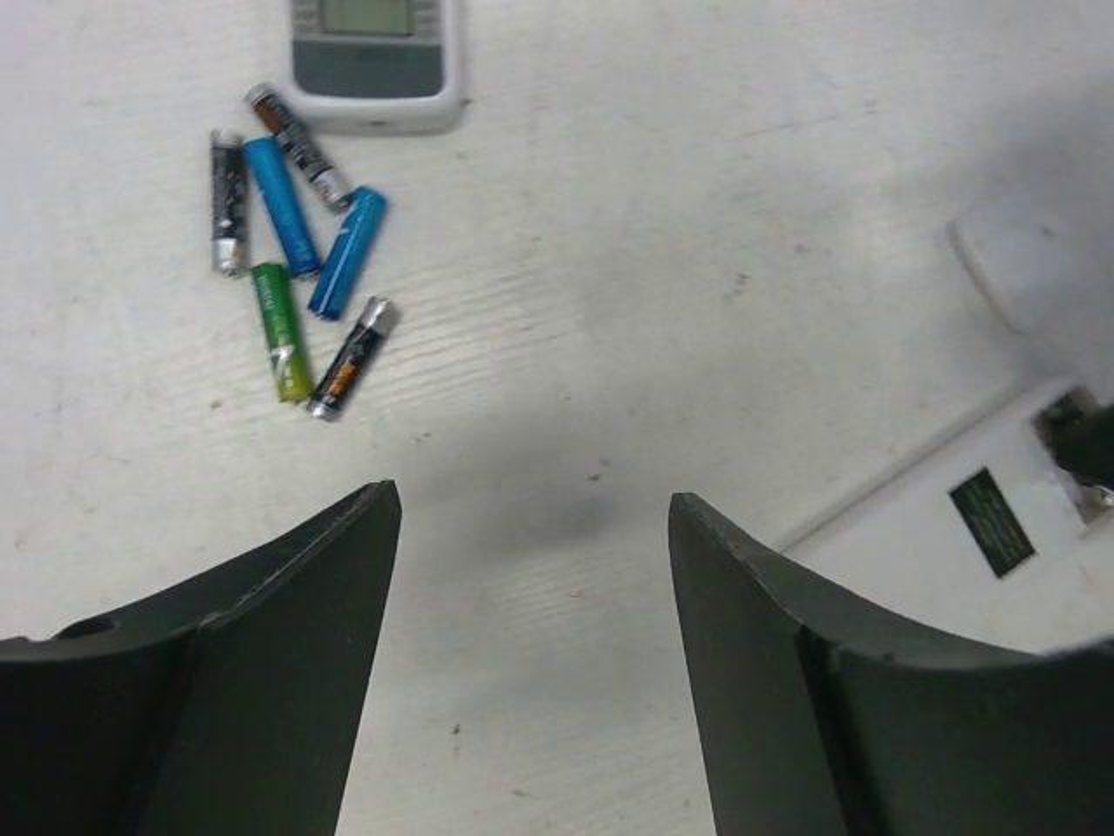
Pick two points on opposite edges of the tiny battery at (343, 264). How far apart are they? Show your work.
Actual span: about 4.3 cm
Endpoints: (322, 317), (374, 192)
Span in the image = sqrt((374 - 322)^2 + (317 - 192)^2) = 135 px
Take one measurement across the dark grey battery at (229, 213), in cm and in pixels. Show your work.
Actual span: about 4.4 cm
Endpoints: (229, 131), (229, 276)
Span in the image = 276 - 131 = 145 px
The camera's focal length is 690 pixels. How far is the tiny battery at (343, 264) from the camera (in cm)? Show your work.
Depth = focal length * actual span / span in the image = 690 * 4.3 / 135 = 22.0 cm
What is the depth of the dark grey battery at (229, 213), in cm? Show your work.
Depth = focal length * actual span / span in the image = 690 * 4.4 / 145 = 20.9 cm
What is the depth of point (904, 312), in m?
0.244
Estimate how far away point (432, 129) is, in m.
0.222
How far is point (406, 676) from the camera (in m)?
0.230
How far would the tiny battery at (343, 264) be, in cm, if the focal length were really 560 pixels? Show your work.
Depth = focal length * actual span / span in the image = 560 * 4.3 / 135 = 17.8 cm
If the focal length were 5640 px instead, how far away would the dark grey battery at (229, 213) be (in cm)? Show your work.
Depth = focal length * actual span / span in the image = 5640 * 4.4 / 145 = 171.1 cm
